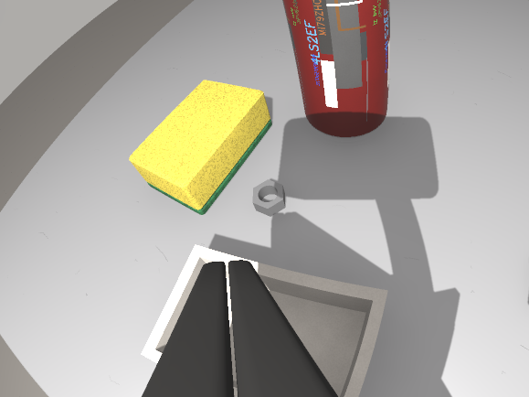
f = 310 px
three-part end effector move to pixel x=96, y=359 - Left 8.0 cm, then down 11.8 cm, then forward 3.2 cm.
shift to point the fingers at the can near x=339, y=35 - Right 6.5 cm, then up 6.4 cm.
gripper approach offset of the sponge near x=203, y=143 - 12.4 cm.
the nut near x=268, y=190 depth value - 19.9 cm.
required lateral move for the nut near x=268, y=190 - Right.
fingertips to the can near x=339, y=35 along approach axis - 9.5 cm.
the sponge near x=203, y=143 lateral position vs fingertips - Left 0.9 cm.
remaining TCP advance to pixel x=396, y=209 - 7.1 cm.
